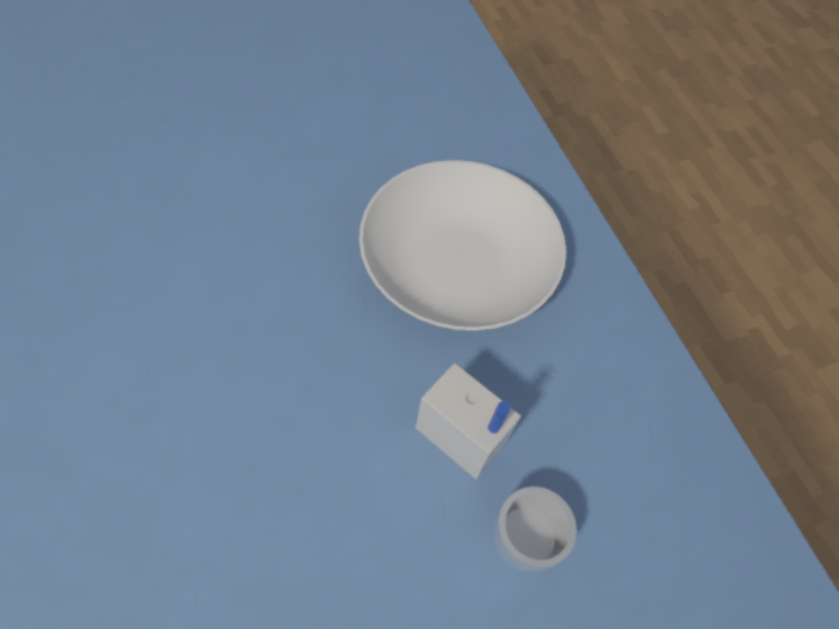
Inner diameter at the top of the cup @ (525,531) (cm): 4.7 centimetres
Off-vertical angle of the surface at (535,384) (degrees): 90°
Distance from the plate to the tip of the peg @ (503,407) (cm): 4.0 centimetres
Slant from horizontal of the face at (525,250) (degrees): 32°
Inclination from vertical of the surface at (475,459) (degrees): 0°
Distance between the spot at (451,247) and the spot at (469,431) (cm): 21.8 centimetres
